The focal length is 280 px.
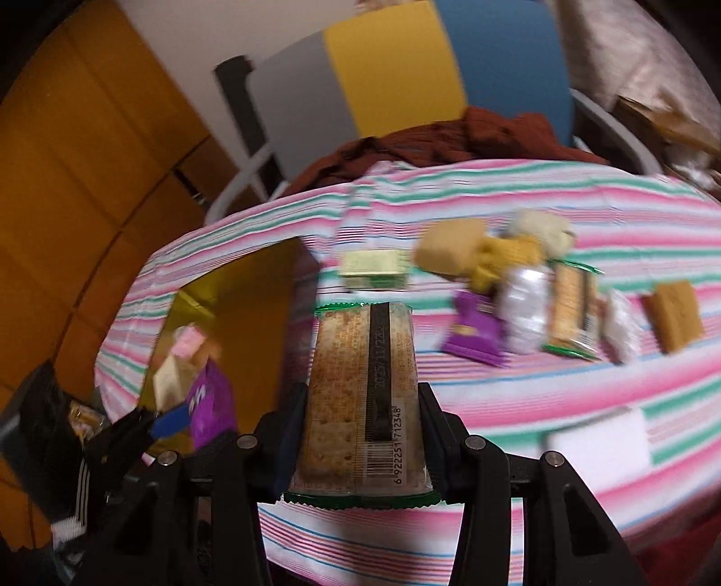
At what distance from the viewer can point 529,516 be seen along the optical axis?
5.5 cm

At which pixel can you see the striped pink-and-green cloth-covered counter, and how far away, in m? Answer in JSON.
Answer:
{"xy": [517, 405], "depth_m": 0.192}

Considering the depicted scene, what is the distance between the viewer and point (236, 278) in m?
0.39

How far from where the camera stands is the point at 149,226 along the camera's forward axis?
0.90 metres

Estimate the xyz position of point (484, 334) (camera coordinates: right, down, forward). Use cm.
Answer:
(10.2, 1.5, 21.0)

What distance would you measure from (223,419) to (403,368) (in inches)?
4.29

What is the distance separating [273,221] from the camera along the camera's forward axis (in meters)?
0.48

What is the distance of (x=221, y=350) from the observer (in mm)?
355

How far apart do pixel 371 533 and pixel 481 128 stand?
0.74m

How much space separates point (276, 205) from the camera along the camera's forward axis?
0.52m

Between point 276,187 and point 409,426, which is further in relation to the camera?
point 276,187

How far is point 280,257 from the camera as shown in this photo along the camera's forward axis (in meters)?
0.35

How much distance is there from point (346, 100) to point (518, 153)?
0.66 meters

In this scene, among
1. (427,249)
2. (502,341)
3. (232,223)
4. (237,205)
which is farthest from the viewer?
(237,205)

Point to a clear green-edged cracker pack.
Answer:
[360,397]

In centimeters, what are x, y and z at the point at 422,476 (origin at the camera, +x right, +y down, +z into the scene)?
(2.2, 5.7, 8.5)

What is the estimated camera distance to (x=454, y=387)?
0.22m

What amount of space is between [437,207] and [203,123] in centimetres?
153.3

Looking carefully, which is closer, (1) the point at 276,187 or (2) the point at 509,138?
(2) the point at 509,138
